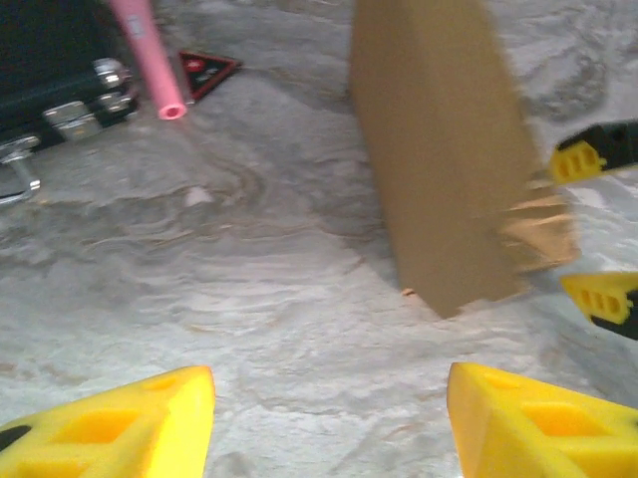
Operator: Along the gripper's pointing direction, would the black triangular tag lie beyond a 200 millimeters advance?
Robot: Yes.
Operator: For alignment with the black triangular tag, what lateral step should the arm take?
Robot: Left: 119 millimeters.
Operator: What's the straight-line gap from fingertip to the black case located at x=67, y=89?
Robot: 318 millimeters.
Operator: Determine whether the pink microphone is within 300 millimeters of the end-effector fingertips.
Robot: No.
